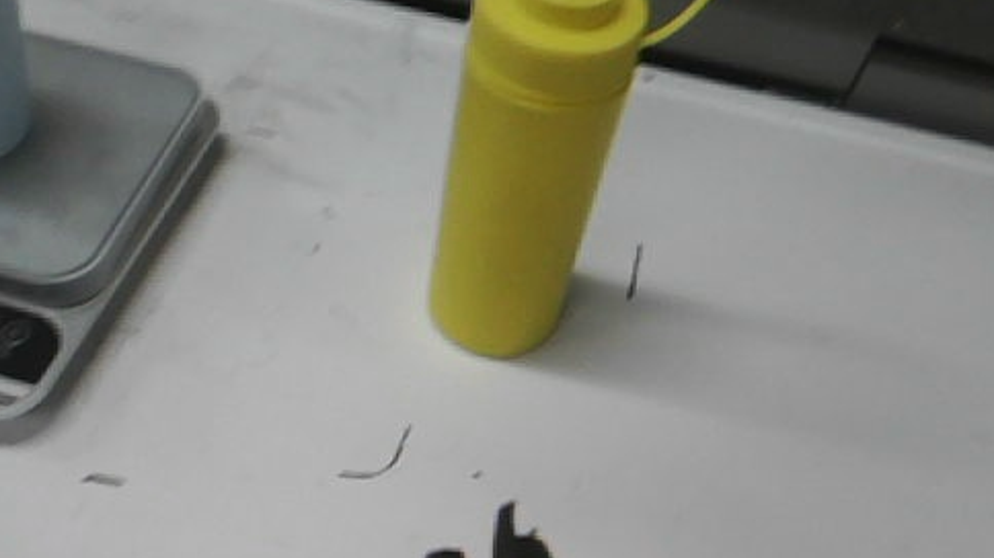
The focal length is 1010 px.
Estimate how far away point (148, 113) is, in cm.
47.9
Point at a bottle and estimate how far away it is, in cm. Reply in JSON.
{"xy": [551, 54], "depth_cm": 33.2}
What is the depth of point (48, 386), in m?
0.402
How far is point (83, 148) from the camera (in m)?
0.459
